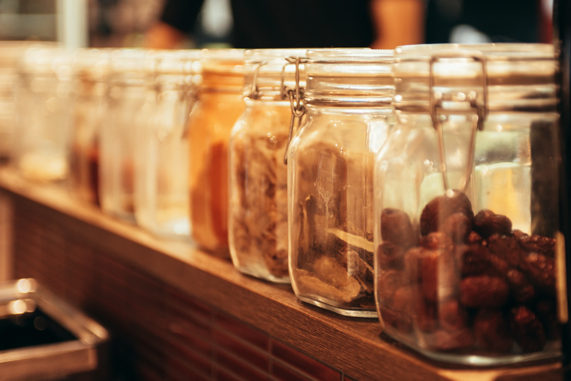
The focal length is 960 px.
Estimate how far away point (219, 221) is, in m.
0.791
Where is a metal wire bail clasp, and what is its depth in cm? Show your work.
Pixel: (459, 97)
Opposite edges: (451, 194), (460, 51)
Span in pixels = sqrt((460 - 451)^2 + (194 - 51)^2) = 143 px
Physical span: about 8.0 cm
Distance = focal length * physical span / span in pixels = 960 * 8.0 / 143 = 53.7 cm
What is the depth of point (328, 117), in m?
0.640
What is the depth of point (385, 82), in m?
0.615
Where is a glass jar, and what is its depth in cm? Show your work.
Pixel: (470, 203)
Opposite edges: (468, 363), (473, 46)
Span in pixels = sqrt((473 - 468)^2 + (363 - 46)^2) = 317 px
Physical span: about 17.8 cm
Distance = focal length * physical span / span in pixels = 960 * 17.8 / 317 = 53.9 cm
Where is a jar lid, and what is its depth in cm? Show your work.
Pixel: (475, 77)
Opposite edges: (395, 77), (554, 76)
Span in pixels = sqrt((554 - 395)^2 + (77 - 76)^2) = 159 px
Physical span: about 8.9 cm
Distance = focal length * physical span / span in pixels = 960 * 8.9 / 159 = 53.7 cm
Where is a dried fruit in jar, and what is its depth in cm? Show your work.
Pixel: (444, 211)
Opposite edges: (420, 223), (468, 198)
Span in pixels = sqrt((468 - 420)^2 + (223 - 198)^2) = 54 px
Physical span: about 3.0 cm
Distance = focal length * physical span / span in pixels = 960 * 3.0 / 54 = 53.3 cm
